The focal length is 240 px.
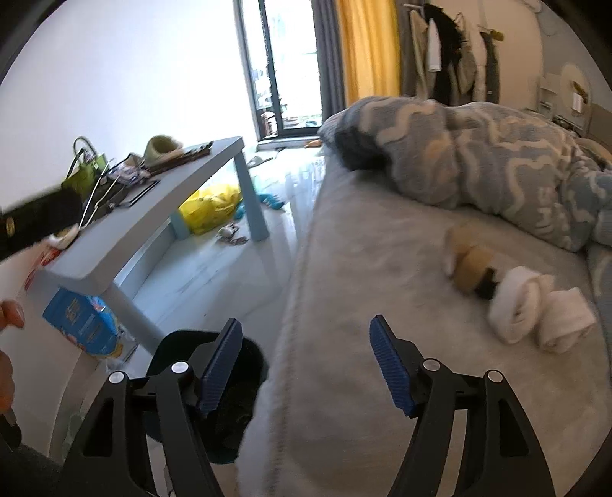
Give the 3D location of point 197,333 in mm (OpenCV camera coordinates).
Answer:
(-195, 138, 380)

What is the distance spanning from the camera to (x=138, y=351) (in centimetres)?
63.3

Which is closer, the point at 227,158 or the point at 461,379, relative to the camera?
the point at 461,379

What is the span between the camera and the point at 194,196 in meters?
1.074

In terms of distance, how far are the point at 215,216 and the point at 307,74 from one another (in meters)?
1.704

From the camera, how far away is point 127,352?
0.610 metres

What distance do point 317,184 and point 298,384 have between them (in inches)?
53.32

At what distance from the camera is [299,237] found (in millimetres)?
1015

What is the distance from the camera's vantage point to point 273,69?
1.683 m

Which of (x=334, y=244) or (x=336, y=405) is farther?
(x=334, y=244)

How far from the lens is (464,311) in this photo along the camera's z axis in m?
0.169

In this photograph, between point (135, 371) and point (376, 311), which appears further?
point (135, 371)

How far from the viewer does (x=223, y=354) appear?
8.6 cm

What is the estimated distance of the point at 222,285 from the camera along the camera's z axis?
85.4 cm

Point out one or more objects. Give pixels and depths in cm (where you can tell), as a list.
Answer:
- blue package (82, 325)
- yellow bag (212, 207): 110.2 cm

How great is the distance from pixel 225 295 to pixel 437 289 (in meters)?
0.752

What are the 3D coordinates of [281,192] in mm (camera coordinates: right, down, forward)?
(-142, -391, 1357)

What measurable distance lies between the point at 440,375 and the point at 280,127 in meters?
2.489
